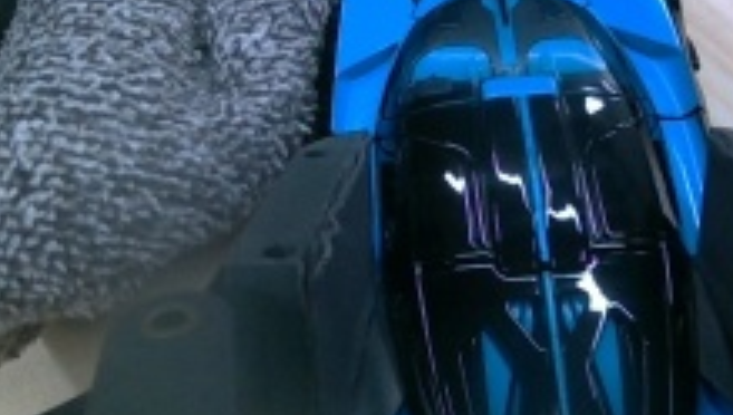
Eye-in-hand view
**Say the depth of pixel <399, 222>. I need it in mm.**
88mm

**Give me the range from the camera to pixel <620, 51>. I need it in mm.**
115mm

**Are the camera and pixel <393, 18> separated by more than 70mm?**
yep

